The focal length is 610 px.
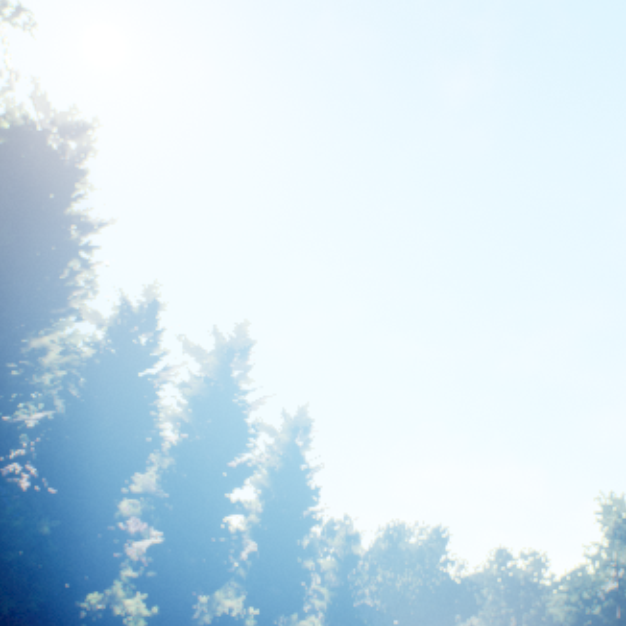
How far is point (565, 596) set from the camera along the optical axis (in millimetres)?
67447

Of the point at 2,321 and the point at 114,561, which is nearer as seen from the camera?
the point at 2,321

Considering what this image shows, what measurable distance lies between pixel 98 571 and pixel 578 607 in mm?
70310

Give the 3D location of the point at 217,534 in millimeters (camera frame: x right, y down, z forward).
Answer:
(-2413, 5802, 15570)

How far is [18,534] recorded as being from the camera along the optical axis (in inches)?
325

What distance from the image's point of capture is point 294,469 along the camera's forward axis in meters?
21.9

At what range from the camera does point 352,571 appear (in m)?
63.9

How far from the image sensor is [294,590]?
19.9m

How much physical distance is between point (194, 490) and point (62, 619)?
16.4 feet

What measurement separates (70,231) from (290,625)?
16.6m

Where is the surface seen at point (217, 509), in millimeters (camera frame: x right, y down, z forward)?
(-2467, 5280, 15983)

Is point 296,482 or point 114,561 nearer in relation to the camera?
point 114,561

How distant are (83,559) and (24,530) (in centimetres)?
312

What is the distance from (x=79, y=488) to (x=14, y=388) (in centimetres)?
296

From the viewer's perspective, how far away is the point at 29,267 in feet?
31.6

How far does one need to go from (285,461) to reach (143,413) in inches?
394

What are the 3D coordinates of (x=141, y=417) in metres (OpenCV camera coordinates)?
(-3.58, 2.29, 13.00)

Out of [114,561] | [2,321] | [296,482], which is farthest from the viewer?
[296,482]

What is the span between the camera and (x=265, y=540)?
20857 mm

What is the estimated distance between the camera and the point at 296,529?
21.4 metres

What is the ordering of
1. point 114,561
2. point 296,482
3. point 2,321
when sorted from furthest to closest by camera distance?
point 296,482, point 114,561, point 2,321

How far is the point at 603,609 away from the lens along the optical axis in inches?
2308
